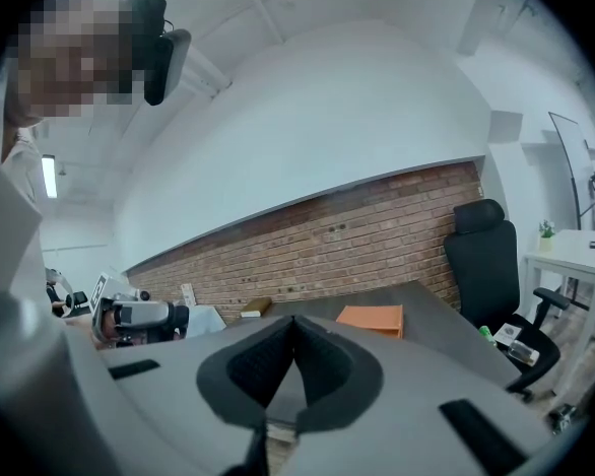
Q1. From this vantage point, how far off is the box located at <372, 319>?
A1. 50.1cm

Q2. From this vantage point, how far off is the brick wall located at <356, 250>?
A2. 91.2cm

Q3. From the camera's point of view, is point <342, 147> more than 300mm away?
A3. yes

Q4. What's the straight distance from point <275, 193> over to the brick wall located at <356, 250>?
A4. 61.1cm

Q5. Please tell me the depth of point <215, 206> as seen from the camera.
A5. 106.3cm

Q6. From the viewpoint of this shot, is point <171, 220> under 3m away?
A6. yes

